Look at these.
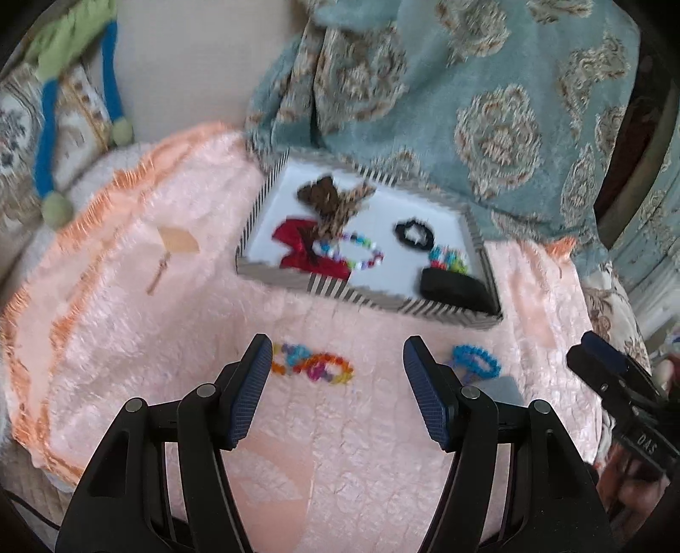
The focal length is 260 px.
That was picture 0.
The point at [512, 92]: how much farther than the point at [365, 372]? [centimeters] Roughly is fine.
8 centimeters.
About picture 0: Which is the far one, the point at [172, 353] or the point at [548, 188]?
The point at [548, 188].
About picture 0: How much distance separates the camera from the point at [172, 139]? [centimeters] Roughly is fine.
38 centimeters.
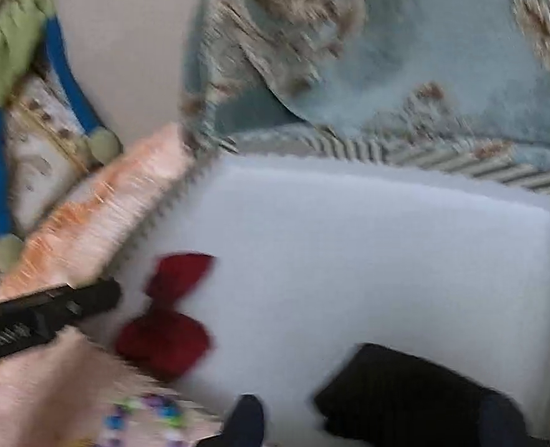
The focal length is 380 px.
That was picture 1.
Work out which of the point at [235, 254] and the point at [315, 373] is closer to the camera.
The point at [315, 373].
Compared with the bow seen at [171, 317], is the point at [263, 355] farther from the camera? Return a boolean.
False
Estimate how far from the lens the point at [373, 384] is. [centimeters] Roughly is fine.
16 centimeters.
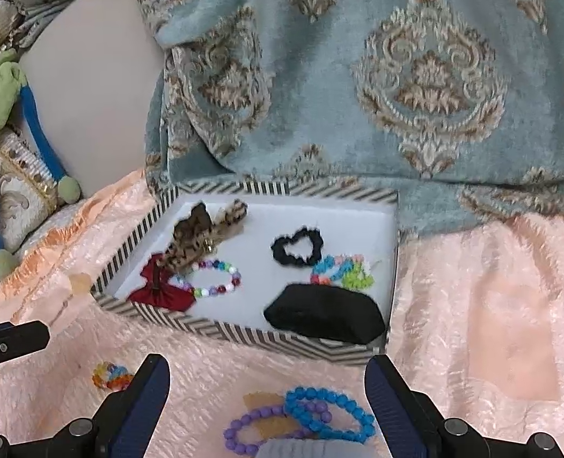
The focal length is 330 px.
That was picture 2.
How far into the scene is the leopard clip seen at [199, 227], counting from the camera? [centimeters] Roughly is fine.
41 centimeters.
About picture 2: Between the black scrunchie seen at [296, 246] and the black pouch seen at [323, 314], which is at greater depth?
The black scrunchie.
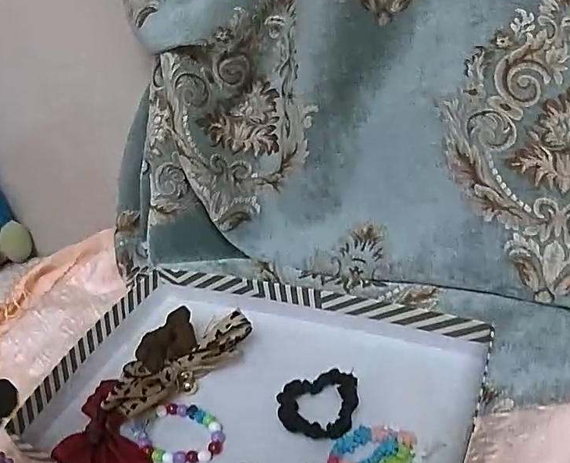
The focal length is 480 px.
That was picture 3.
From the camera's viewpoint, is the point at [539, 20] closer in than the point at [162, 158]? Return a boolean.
True
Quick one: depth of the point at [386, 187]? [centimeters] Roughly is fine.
42 centimeters.
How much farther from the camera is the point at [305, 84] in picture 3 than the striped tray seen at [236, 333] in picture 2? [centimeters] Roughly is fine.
13 centimeters.
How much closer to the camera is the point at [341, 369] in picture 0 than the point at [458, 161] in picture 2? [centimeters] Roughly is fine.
16 centimeters.
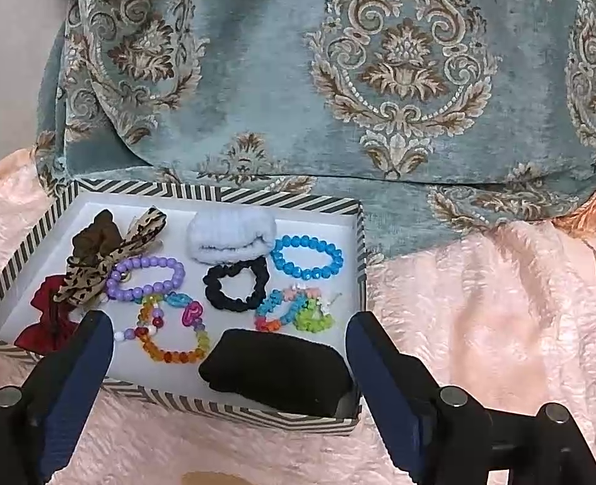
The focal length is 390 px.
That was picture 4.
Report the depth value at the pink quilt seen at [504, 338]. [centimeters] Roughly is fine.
31 centimeters.
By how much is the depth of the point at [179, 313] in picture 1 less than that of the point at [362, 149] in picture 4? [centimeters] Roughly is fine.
15 centimeters.
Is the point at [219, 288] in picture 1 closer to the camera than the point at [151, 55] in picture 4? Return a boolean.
True
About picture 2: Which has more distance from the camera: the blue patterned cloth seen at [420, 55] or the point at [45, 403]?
The blue patterned cloth seen at [420, 55].
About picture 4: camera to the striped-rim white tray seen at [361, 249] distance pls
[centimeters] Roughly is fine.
35 centimeters.
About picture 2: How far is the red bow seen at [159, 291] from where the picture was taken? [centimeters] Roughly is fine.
35 centimeters.
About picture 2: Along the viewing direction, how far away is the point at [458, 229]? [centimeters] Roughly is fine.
36 centimeters.
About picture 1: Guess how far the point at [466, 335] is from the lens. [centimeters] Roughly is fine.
19 centimeters.
